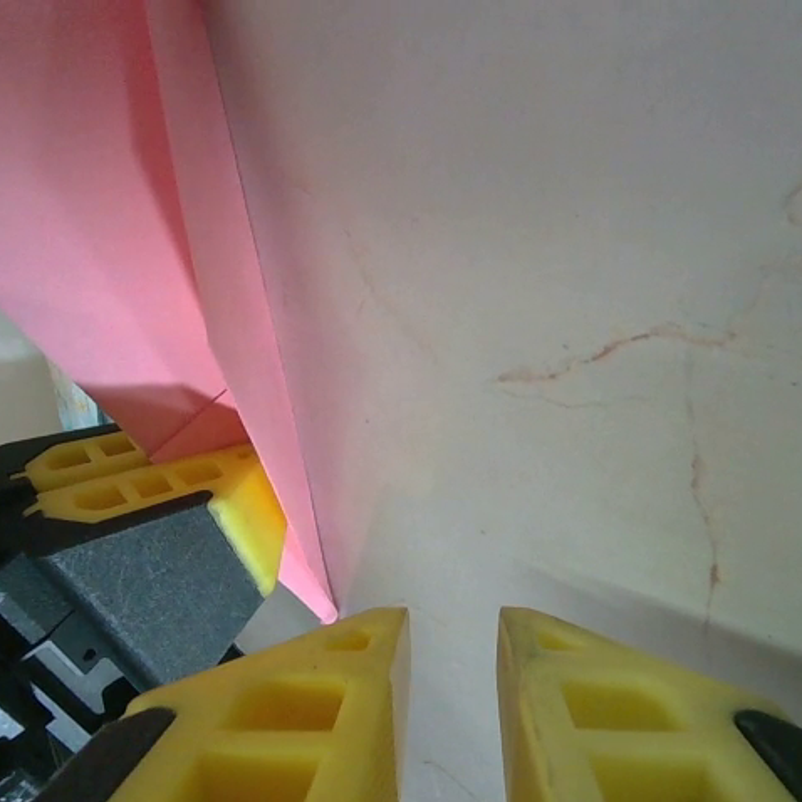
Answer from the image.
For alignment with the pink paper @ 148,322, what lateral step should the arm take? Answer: Best guess: 8 centimeters left.
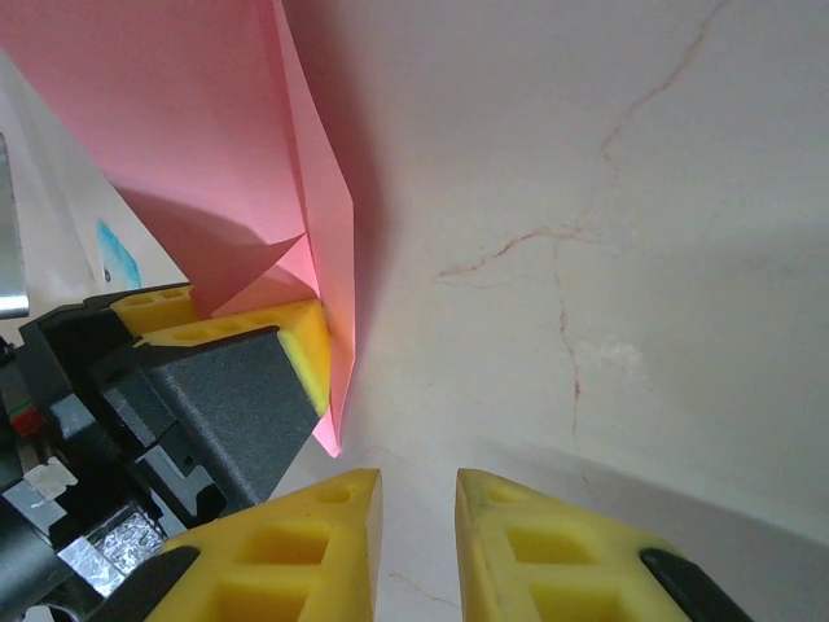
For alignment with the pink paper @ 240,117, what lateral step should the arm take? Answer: Best guess: 5 centimeters left.
